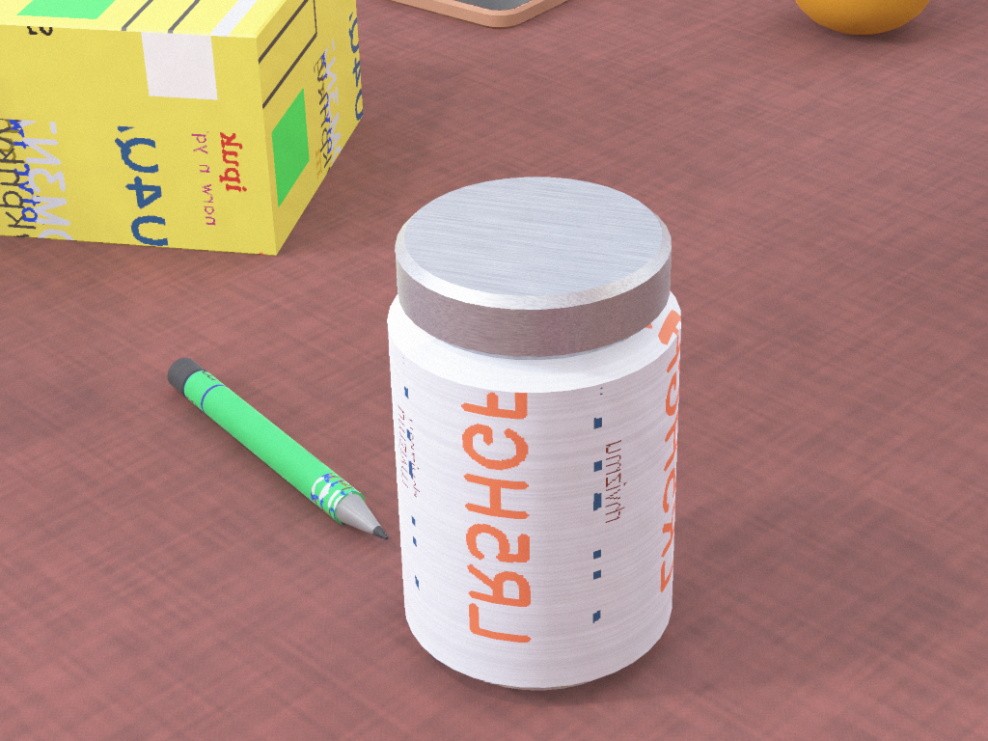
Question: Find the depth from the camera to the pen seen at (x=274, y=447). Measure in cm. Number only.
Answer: 50.9

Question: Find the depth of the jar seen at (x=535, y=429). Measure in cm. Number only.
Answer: 39.2

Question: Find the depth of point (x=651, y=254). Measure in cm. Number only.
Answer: 39.4

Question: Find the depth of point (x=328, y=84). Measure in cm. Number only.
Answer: 66.4

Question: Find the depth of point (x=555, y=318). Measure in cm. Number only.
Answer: 38.1

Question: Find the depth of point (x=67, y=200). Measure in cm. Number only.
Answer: 62.4

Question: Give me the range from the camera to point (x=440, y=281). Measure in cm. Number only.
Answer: 38.7

